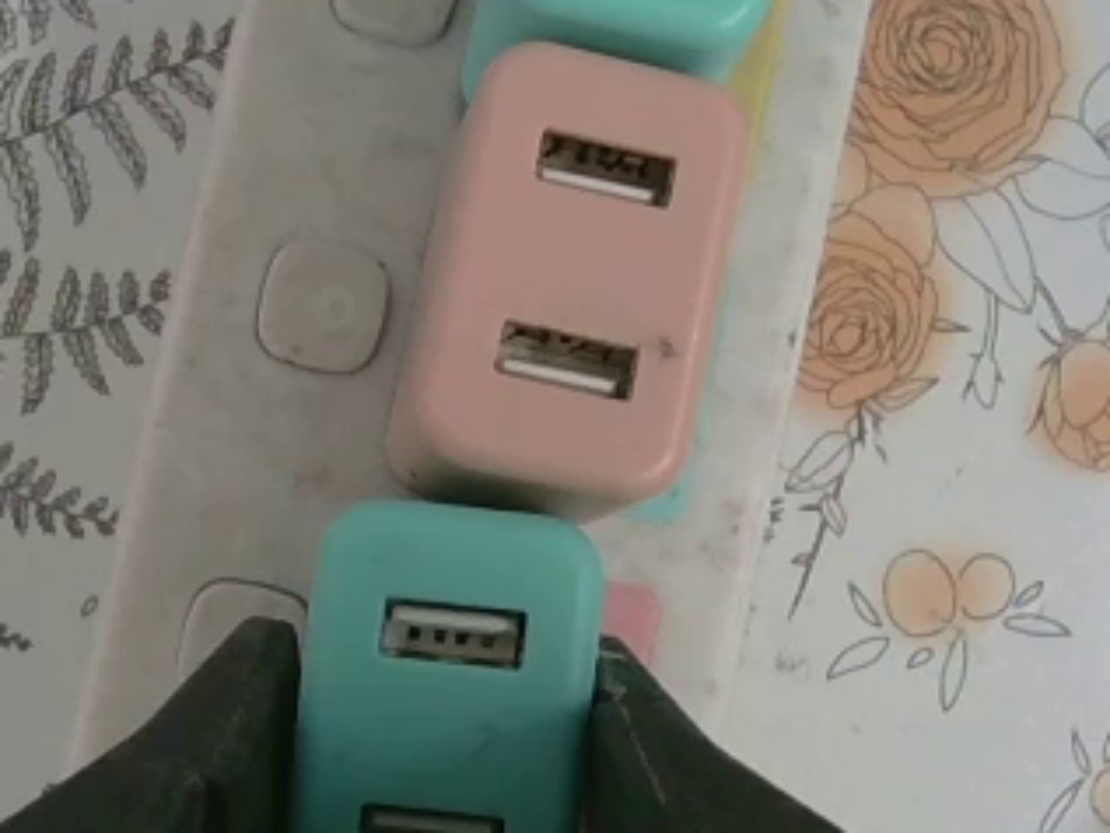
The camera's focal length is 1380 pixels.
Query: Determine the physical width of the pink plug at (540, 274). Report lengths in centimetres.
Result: ~3 centimeters.
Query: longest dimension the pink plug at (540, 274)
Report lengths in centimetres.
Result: ~4 centimeters.
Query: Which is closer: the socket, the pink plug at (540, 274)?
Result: The pink plug.
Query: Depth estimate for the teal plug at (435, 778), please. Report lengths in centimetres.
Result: ~12 centimeters.
